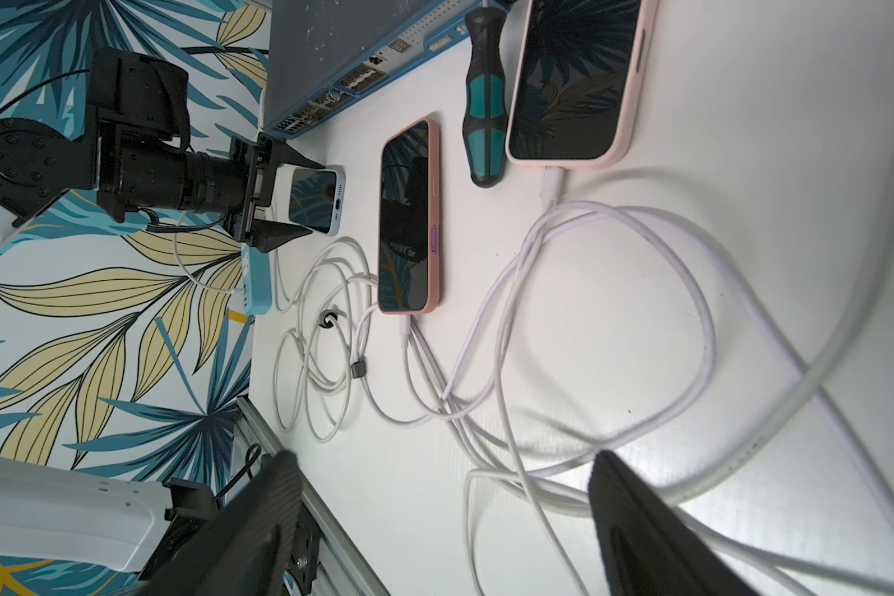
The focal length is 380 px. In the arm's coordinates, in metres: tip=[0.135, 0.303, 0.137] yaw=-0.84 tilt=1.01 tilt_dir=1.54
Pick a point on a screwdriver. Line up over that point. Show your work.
Screwdriver: pixel (486, 115)
Going straight down, the gripper lands at: (648, 402)
Gap right in the picture ≈ -0.072 m
Gap up in the picture ≈ 0.152 m
Picture right, in the arm's axes = (cos(yaw), sin(yaw)) = (cos(-0.84), sin(-0.84)) = (0.667, -0.745)
Picture up, in the arm's axes = (-sin(yaw), cos(yaw)) = (0.745, 0.667)
Move = gap right · picture right + gap up · picture up = -0.072 · (0.667, -0.745) + 0.152 · (0.745, 0.667) = (0.065, 0.155) m
Goal = tip + move = (0.135, 0.303) + (0.065, 0.155) = (0.200, 0.458) m
Length of the move = √(0.065² + 0.155²) = 0.168 m
Lined up already (within 0.02 m)? 0.168 ≥ 0.02, so no
